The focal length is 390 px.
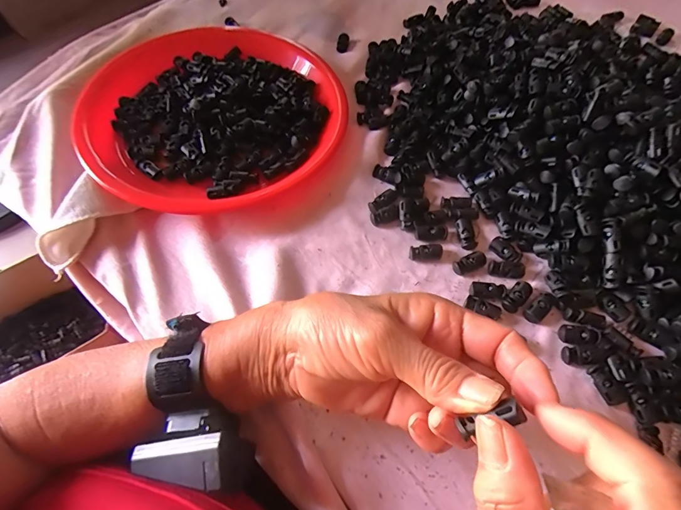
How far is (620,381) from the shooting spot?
27.4cm

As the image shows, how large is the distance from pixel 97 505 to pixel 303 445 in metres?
0.12

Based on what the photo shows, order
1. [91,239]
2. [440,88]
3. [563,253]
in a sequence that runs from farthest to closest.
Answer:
[440,88]
[91,239]
[563,253]

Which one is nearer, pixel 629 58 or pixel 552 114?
pixel 552 114

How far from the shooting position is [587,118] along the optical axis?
32.6 cm

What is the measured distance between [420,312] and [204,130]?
0.951 ft

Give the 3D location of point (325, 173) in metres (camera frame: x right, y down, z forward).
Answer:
(-0.015, -0.078, 0.369)

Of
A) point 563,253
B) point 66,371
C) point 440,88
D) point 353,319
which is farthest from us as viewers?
point 440,88

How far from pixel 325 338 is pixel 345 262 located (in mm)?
145

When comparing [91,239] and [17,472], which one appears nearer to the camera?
[17,472]

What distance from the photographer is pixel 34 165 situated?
38.3cm

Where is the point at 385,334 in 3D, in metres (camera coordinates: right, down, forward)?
(0.022, 0.038, 0.184)

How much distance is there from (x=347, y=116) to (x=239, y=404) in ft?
0.98

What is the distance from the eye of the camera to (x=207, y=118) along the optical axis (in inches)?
15.16

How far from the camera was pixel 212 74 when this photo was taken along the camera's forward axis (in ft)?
1.35

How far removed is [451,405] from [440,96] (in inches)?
12.86

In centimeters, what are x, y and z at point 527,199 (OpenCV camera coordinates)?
(16.1, -4.8, 33.6)

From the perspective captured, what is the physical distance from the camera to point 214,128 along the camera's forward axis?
38.3cm

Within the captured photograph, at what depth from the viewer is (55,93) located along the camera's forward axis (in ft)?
1.33

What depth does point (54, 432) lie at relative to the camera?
238 mm

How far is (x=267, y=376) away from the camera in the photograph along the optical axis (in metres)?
0.23

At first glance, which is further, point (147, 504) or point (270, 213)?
point (270, 213)

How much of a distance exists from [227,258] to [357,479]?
7.79 inches
